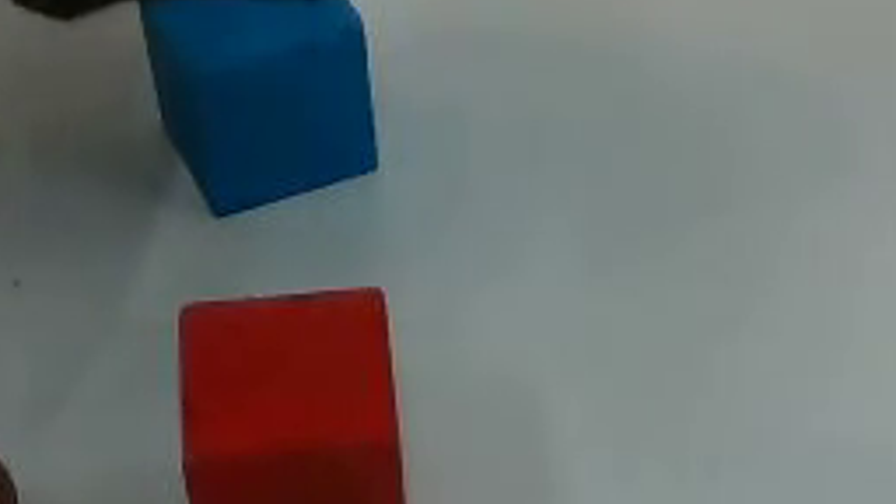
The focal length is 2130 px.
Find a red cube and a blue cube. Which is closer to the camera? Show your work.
Red cube: pixel (281, 372), depth ≈ 47.5 cm
Blue cube: pixel (257, 75), depth ≈ 55.0 cm
Comparison: 47.5 < 55.0
Closer: red cube
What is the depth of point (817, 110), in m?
0.602
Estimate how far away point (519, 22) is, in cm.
63.4
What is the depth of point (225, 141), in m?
0.564
